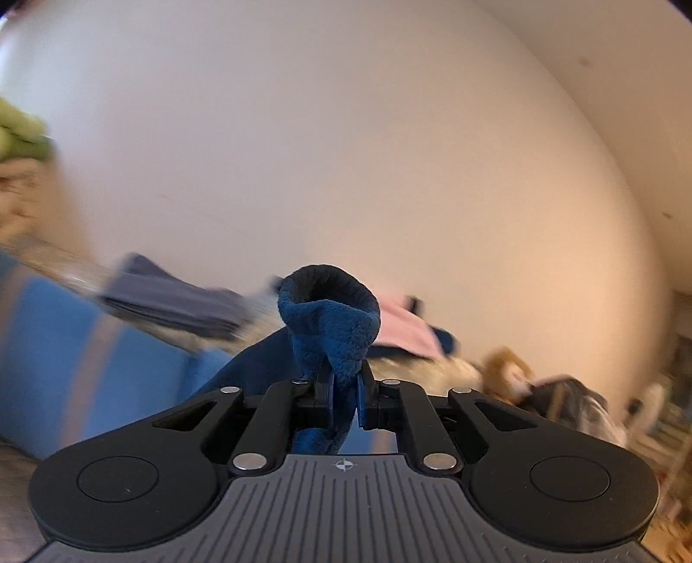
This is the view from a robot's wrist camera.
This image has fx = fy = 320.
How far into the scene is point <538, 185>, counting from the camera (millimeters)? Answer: about 1102 millimeters
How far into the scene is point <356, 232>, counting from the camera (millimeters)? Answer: about 905 millimeters
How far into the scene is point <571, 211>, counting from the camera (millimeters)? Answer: about 1199 millimeters
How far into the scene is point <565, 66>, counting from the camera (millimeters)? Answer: about 1006 millimeters
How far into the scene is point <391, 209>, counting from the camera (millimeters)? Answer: about 924 millimeters
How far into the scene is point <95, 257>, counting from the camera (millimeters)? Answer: about 699 millimeters
